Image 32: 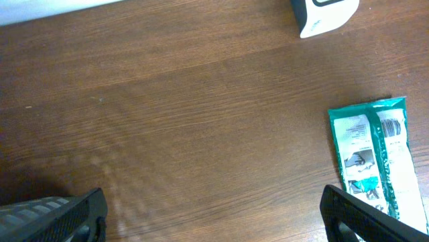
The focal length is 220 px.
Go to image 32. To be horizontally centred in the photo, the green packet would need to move left.
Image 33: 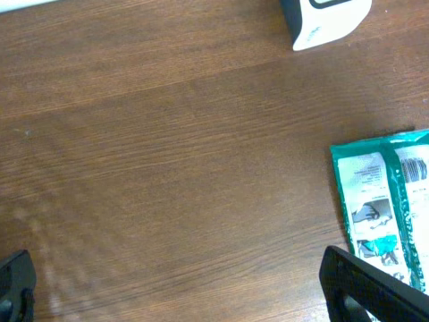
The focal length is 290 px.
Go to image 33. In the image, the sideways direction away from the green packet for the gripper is left.
